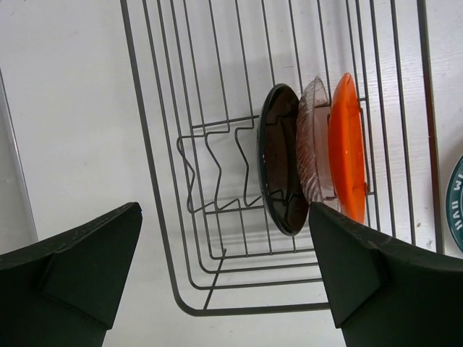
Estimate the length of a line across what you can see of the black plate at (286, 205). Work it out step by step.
True size ≈ 13.8 cm
Edges: (273, 86), (287, 235)
Apparent size = √((287 - 273)² + (235 - 86)²) = 150 px
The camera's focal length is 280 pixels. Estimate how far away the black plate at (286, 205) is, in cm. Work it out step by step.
Depth = focal length · true size / apparent size = 280 · 13.8 / 150 = 25.8 cm
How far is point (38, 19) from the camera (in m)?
0.38
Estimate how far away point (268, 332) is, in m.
0.39
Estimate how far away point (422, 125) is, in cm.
33.4
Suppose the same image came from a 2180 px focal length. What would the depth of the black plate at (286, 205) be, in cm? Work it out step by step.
Depth = focal length · true size / apparent size = 2180 · 13.8 / 150 = 200.6 cm
